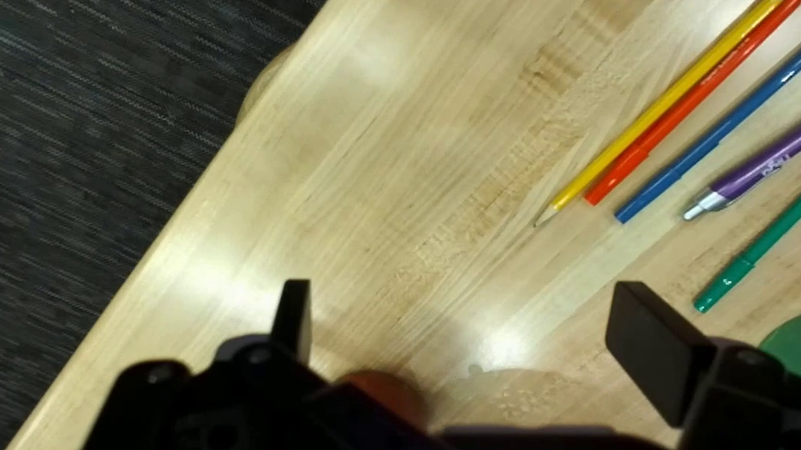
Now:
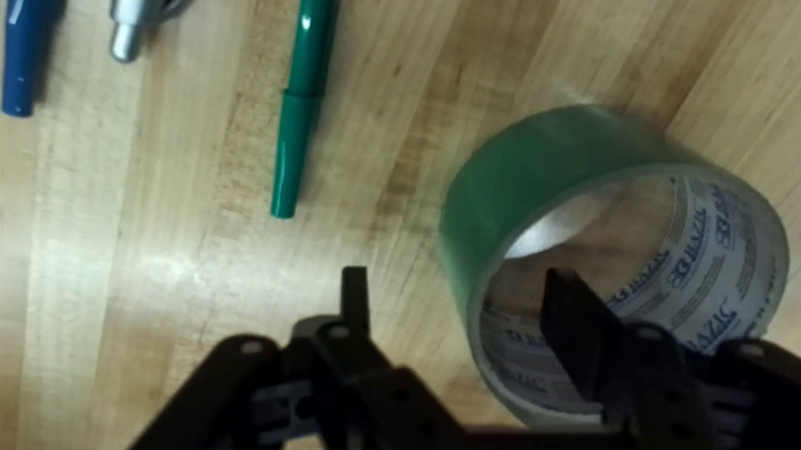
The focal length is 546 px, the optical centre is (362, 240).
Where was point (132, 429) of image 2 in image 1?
[519, 390]
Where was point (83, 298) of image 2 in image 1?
[558, 310]
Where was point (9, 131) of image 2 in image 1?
[594, 223]
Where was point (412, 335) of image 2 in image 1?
hidden
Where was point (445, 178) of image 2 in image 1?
[778, 321]
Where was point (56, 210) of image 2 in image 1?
[584, 264]
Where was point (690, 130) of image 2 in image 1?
out of view
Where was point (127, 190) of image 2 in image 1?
[626, 268]
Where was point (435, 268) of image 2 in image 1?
hidden
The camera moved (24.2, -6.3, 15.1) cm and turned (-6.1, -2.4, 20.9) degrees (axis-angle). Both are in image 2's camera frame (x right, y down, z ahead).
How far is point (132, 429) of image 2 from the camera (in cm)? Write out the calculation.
Same point in image 1: (519, 390)
Lens distortion: small
Corrected for the turn = (519, 390) rotated by (6.1, 2.4, -20.9) degrees = (574, 263)
Disparity in x = 574 − 132 = 442 px
Pixels from centre = 574 − 362 = 212 px
Depth = (focal length × move right − pixels from centre × move ahead) ÷ disparity = (546 × 24.2 − 212 × 15.1) ÷ 442 = (13213.2 − 3201.2) ÷ 442 = 10012 ÷ 442 = 22.7 cm
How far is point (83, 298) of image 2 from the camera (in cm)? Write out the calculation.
Same point in image 1: (558, 310)
Lens distortion: small
Corrected for the turn = (558, 310) rotated by (6.1, 2.4, -20.9) degrees = (585, 174)
Disparity in x = 585 − 83 = 502 px
Pixels from centre = 585 − 362 = 223 px
Depth = (focal length × move right − pixels from centre × move ahead) ÷ disparity = (546 × 24.2 − 223 × 15.1) ÷ 502 = (13213.2 − 3367.3) ÷ 502 = 9845.9 ÷ 502 = 19.6 cm
